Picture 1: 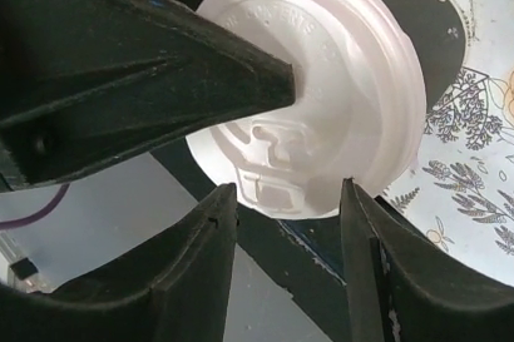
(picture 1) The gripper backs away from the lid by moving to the left.
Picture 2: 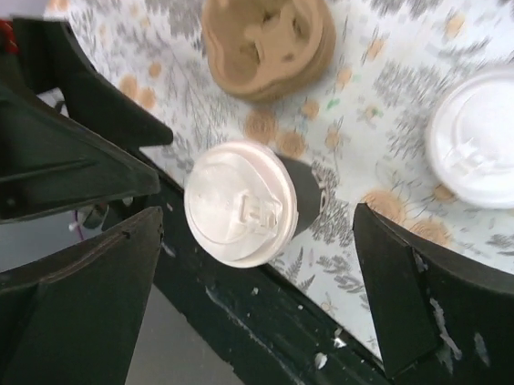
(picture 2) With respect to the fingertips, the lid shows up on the right side of the frame.
